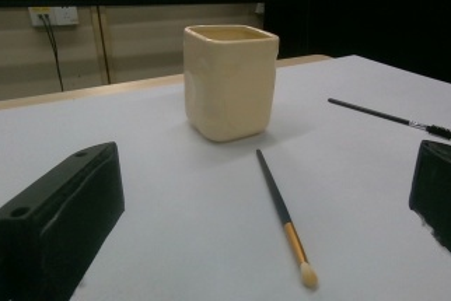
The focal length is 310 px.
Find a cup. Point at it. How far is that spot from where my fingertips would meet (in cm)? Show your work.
Where the fingertips would meet: pixel (261, 153), depth: about 11.4 cm
Cup: pixel (230, 51), depth: about 27.8 cm
Forward = object depth - fingertip depth = 27.8 - 11.4 = 16.4 cm
Right of the fingertips: about -1.5 cm
Down from the fingertips: about -8.2 cm
Straight-line distance = sqrt(forward^2 + right^2 + down^2) = sqrt(16.4^2 + (-1.5)^2 + (-8.2)^2) = 18.4 cm
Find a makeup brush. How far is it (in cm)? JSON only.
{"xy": [308, 275], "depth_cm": 18.7}
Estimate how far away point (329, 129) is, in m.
0.376
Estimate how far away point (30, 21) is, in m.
1.166
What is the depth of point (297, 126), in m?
0.379
